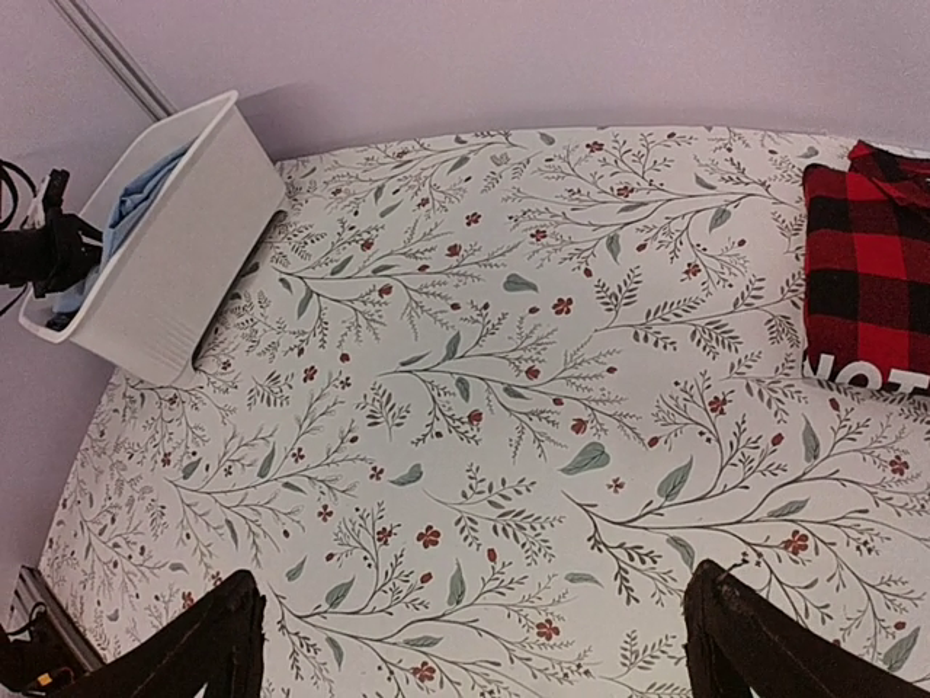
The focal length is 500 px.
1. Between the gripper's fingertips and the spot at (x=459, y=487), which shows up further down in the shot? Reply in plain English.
In the shot, the gripper's fingertips appear further down.
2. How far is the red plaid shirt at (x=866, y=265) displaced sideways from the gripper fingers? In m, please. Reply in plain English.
Best guess: 0.269 meters to the right.
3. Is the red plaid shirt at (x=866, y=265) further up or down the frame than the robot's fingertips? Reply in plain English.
The red plaid shirt at (x=866, y=265) is further up in the frame.
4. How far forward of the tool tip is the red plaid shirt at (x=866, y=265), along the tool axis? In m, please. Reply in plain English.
I'd say 0.192 meters.
